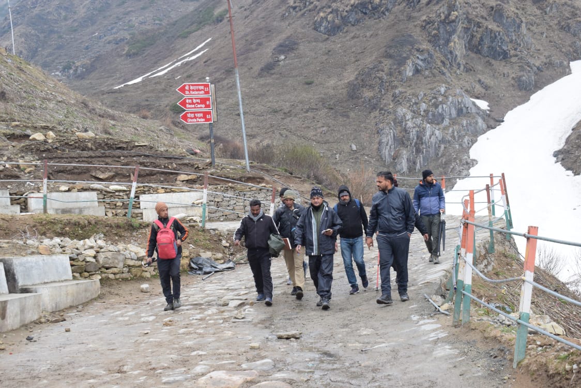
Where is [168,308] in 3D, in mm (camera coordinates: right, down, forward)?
(-1864, 1746, 7816)

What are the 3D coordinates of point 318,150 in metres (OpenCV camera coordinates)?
(2.49, -3.93, 46.09)

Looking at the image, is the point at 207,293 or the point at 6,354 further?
the point at 207,293

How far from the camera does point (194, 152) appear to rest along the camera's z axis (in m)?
25.2

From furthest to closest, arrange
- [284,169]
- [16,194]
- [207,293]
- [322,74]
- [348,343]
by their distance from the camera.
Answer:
[322,74] > [284,169] > [16,194] > [207,293] > [348,343]

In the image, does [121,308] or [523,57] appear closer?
[121,308]

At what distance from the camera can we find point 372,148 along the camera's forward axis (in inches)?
1898

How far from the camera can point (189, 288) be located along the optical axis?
9922mm

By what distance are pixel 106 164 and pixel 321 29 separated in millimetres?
53628

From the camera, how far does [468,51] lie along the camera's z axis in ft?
196

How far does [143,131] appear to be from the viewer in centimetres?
2697

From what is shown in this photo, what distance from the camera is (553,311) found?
830 centimetres

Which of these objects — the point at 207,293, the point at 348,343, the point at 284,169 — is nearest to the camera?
the point at 348,343

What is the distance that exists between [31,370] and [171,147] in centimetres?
1981

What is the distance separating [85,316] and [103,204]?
7.93 m

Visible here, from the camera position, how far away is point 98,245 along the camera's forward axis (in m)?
10.1

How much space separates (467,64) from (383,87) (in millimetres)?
11772

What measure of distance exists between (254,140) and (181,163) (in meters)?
26.4

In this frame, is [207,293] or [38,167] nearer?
[207,293]

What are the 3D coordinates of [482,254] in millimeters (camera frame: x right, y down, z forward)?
(3881, 1217, 10359)

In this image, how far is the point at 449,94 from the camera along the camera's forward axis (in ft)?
170

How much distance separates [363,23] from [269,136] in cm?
2578

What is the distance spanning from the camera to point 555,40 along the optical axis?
63.3m
